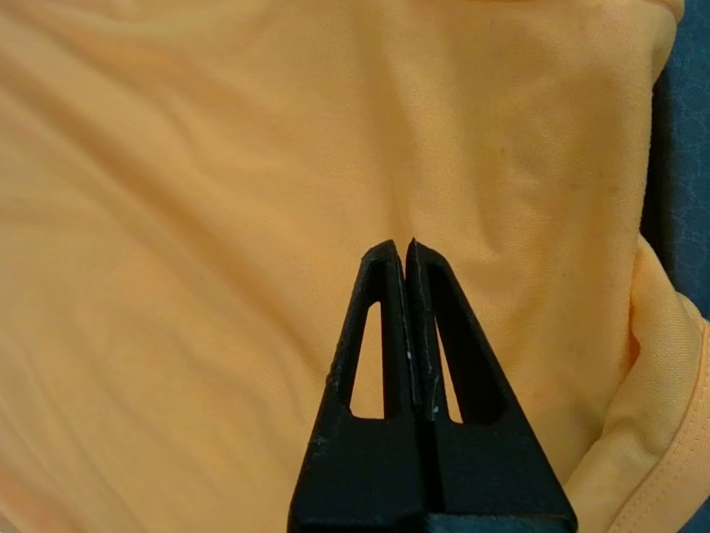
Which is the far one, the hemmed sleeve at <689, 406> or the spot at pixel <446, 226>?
the spot at pixel <446, 226>
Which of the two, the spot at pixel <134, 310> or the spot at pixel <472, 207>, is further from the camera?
the spot at pixel <134, 310>
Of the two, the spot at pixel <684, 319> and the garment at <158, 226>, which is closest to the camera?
the spot at pixel <684, 319>
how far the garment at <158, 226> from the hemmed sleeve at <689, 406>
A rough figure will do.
roughly 19 cm
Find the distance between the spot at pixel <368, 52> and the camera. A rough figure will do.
roughly 18 cm
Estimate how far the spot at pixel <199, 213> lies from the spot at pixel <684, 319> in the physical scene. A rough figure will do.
roughly 16 cm
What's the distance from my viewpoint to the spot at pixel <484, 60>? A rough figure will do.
roughly 16 cm
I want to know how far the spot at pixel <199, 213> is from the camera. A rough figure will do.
roughly 20 cm
